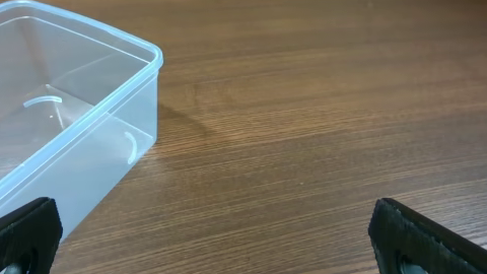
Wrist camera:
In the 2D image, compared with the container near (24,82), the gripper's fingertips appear lower.
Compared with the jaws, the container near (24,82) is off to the left.
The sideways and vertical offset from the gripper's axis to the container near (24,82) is 21.0 cm left and 6.9 cm down.
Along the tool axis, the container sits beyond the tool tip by 25.5 cm.
